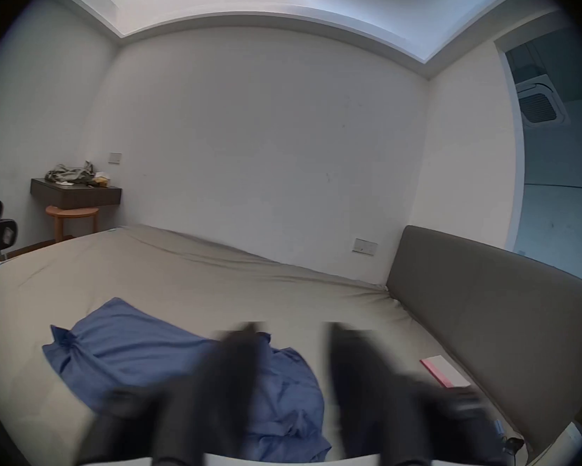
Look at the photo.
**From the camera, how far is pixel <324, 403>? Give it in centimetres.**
~35.8 centimetres

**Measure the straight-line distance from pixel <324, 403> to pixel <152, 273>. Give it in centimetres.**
~80.5 centimetres

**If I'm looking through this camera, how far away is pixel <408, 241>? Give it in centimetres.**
~120.2 centimetres

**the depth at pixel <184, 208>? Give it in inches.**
~51.2 inches

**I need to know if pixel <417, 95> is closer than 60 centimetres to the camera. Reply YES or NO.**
NO

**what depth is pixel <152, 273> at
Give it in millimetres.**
~719 millimetres

